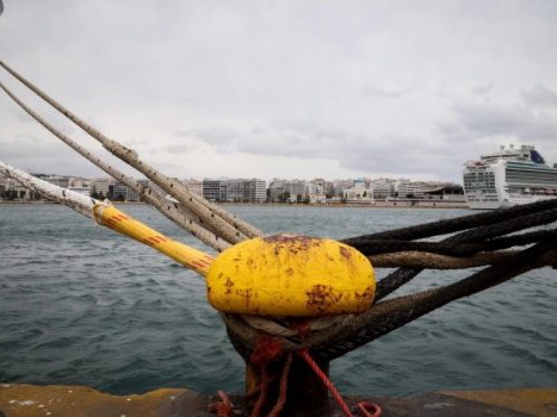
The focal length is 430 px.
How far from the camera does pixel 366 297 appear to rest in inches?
60.6

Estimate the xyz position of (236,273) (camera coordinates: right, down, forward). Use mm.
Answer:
(-148, 230, 1509)

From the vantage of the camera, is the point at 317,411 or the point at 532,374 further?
the point at 532,374

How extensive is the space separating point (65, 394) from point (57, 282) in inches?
314

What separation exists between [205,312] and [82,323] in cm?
173

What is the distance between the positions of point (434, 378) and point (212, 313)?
11.6 ft

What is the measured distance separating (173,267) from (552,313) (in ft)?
30.5

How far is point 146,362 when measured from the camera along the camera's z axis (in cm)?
433

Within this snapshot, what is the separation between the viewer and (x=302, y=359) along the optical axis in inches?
70.1

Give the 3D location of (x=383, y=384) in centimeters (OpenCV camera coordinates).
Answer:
(96, 161, 390)

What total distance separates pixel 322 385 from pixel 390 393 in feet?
6.94

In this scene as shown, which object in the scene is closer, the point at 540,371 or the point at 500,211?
the point at 500,211

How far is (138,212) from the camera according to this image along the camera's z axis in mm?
76428

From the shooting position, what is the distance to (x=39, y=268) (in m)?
11.6

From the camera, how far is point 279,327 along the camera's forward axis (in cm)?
157

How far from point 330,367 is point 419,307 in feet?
8.64

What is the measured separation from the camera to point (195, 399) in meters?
2.13

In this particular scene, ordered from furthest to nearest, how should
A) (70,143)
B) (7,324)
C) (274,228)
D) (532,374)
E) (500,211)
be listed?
(274,228)
(7,324)
(532,374)
(70,143)
(500,211)

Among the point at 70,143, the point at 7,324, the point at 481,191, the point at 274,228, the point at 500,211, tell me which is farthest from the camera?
the point at 481,191

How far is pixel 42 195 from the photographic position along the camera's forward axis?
8.20ft

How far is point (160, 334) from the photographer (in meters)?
5.39

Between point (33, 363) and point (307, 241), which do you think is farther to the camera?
point (33, 363)

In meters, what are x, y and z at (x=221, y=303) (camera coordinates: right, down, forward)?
(-0.21, 0.34, 1.55)
